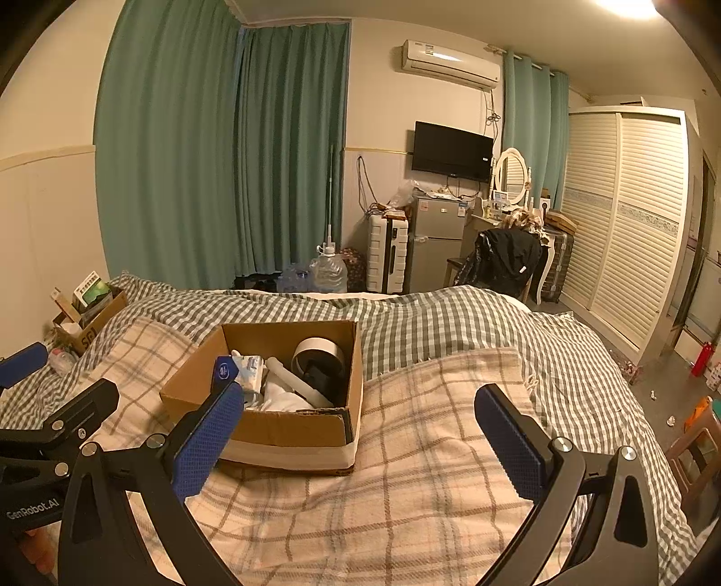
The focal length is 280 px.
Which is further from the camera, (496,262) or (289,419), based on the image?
(496,262)

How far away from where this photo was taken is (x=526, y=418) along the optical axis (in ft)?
0.248

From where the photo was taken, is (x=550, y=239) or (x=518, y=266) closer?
(x=518, y=266)

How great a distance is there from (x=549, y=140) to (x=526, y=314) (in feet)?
8.745

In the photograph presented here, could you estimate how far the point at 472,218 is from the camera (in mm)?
2222

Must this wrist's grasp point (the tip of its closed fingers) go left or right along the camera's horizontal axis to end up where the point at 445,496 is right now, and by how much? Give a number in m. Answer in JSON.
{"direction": "right", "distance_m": 0.074}

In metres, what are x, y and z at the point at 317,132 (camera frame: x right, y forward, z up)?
(-0.356, 2.021, 1.432)

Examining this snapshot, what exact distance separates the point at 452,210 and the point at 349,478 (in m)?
2.065

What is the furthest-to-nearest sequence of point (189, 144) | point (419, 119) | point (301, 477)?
point (419, 119) > point (189, 144) > point (301, 477)

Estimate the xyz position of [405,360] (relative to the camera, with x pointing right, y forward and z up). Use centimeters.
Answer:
(7.3, 43.6, -9.4)

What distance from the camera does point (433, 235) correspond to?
201.9cm

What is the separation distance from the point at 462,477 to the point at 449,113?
2.595m

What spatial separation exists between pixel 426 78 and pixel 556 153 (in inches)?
58.78

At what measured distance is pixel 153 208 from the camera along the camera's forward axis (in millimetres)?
1021

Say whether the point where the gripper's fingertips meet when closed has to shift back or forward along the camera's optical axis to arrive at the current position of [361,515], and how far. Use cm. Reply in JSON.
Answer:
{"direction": "forward", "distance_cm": 6.2}

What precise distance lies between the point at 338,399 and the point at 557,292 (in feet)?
9.105

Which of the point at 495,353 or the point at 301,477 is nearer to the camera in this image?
the point at 301,477

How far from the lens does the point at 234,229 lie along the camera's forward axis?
219.4cm

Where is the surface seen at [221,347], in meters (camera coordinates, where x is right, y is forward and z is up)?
(-0.219, 0.398, -0.071)

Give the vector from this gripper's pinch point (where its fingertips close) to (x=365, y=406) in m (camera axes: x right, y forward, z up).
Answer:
(0.006, 0.247, -0.112)

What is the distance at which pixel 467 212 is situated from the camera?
2.236 meters

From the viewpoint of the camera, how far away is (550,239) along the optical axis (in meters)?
2.017

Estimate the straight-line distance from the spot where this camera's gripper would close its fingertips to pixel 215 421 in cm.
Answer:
7.0

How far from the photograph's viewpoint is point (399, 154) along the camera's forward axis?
6.876 feet

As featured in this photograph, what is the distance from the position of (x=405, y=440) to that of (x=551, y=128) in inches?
124.60

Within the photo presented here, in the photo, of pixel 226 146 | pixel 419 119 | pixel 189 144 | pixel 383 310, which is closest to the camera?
pixel 383 310

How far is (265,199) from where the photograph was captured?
221.3 centimetres
